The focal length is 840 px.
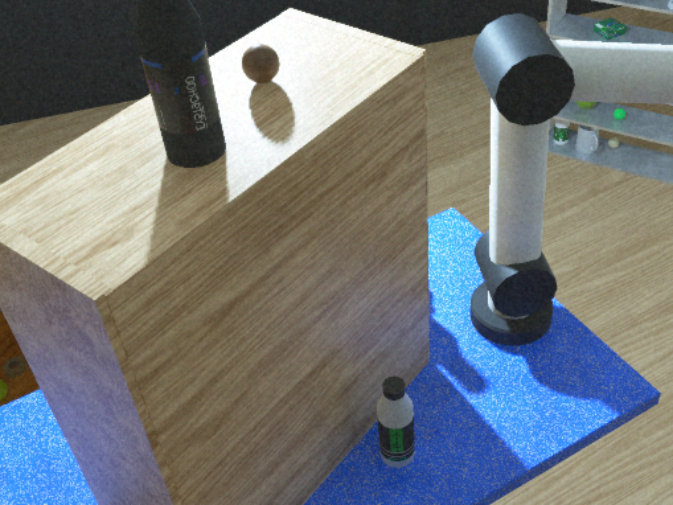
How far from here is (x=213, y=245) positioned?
79.3 centimetres

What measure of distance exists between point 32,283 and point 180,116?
0.204m

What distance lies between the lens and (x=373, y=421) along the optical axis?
1.240 metres

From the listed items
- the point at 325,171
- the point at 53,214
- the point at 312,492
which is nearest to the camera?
the point at 53,214

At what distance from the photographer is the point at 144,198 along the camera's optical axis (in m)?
0.802

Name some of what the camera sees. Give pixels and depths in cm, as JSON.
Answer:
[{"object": "ball", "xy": [261, 64], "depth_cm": 91.2}, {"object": "bottle", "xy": [395, 423], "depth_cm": 111.9}]

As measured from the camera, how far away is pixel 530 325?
131.7 cm

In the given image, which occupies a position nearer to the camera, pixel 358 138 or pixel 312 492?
pixel 358 138

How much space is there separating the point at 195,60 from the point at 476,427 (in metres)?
0.712

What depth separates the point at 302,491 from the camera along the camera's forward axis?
113.9cm

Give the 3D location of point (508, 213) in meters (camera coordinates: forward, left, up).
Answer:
(1.189, -0.244, 0.055)

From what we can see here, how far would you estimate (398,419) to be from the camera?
3.661 feet

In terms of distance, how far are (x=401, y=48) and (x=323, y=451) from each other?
54.1cm

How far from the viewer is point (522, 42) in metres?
1.024

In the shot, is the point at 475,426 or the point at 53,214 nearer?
the point at 53,214

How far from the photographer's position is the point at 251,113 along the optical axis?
899 mm

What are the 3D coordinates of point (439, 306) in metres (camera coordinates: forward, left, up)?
(1.414, -0.173, -0.090)

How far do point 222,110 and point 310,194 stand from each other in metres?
0.133
